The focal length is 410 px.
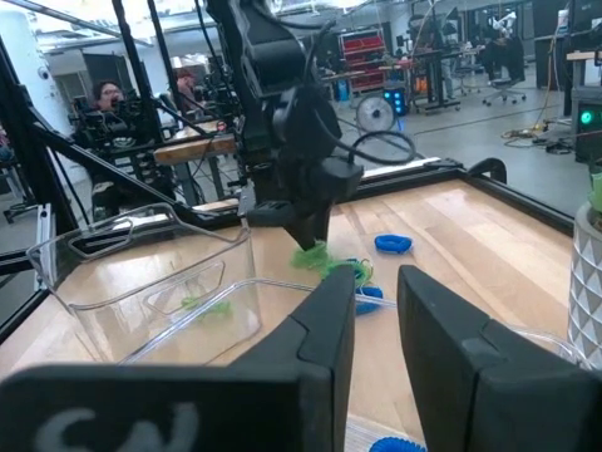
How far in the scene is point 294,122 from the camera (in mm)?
443

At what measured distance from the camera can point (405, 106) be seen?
443.5cm

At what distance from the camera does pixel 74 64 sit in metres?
3.996

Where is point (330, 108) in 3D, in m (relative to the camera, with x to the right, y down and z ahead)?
(0.034, -0.131, 0.452)

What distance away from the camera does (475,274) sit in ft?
1.510

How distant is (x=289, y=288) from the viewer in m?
0.519

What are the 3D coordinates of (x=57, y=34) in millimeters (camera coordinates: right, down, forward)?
(-2224, -1753, 3900)

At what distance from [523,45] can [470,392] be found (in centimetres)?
516.7

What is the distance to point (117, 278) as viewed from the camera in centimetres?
65.3

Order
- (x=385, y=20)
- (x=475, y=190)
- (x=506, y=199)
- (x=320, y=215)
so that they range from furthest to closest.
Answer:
1. (x=385, y=20)
2. (x=475, y=190)
3. (x=506, y=199)
4. (x=320, y=215)

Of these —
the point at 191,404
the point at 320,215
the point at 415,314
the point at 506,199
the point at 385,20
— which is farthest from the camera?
the point at 385,20

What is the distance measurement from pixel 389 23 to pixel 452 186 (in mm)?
4063

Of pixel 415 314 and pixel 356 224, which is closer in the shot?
pixel 415 314

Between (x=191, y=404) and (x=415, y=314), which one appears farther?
(x=415, y=314)

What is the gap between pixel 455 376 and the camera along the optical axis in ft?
0.205

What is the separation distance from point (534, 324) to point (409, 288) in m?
0.341

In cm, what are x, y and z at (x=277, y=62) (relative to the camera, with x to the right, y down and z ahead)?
(-2.7, -19.4, 48.7)

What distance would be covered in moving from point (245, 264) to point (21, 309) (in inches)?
15.86

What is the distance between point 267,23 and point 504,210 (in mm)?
444

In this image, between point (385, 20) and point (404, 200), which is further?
point (385, 20)

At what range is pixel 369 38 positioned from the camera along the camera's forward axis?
4238mm

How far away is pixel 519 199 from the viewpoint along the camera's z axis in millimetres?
619

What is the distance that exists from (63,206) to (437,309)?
2.780ft
